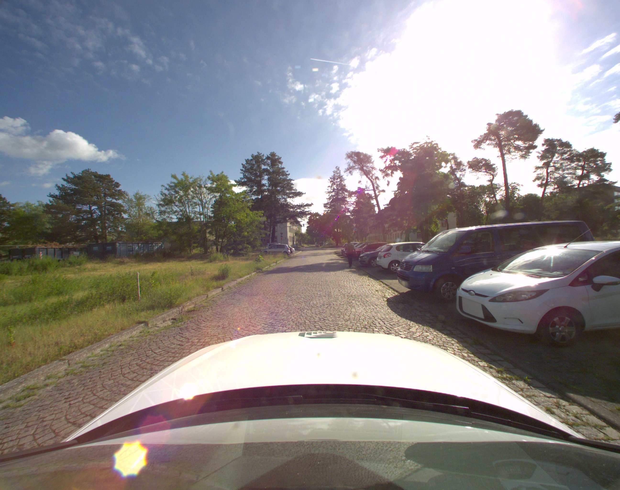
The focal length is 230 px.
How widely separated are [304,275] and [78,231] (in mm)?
62696

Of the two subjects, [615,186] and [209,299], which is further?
[615,186]

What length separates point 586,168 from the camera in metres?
42.0

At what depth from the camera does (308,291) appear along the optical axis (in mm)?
7305

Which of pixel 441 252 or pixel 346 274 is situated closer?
pixel 441 252

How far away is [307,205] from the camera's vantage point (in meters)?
49.6

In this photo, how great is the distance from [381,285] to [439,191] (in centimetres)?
2326

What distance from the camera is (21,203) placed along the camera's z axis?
55285mm

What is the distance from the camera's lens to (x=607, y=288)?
348 cm

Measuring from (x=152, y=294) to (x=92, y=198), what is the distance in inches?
2430

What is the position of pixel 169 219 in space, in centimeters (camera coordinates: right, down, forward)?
(-1599, -267, 2564)

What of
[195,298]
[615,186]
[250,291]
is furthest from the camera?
[615,186]

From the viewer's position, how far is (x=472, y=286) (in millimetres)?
4308

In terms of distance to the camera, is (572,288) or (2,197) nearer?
(572,288)

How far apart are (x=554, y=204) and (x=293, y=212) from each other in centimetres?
5485

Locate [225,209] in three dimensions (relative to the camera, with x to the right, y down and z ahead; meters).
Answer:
(-10.19, -3.85, 26.57)

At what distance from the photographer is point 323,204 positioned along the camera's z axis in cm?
7492

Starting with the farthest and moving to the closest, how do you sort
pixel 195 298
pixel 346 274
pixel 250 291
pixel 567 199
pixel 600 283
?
pixel 567 199, pixel 346 274, pixel 250 291, pixel 195 298, pixel 600 283

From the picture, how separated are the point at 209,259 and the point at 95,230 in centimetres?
4193

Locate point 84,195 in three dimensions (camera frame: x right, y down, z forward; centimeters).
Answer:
(-5027, -1035, 5070)

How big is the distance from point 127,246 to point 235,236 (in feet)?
32.8

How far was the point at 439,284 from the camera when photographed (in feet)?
19.4

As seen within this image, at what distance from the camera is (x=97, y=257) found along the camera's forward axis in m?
17.8
